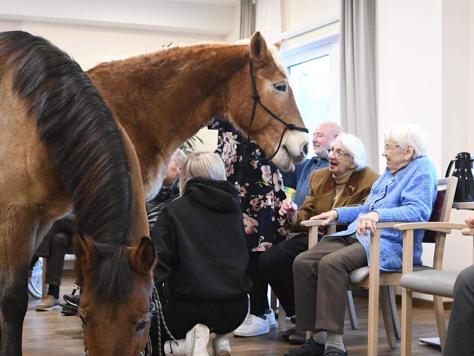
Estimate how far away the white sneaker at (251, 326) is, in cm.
478.7
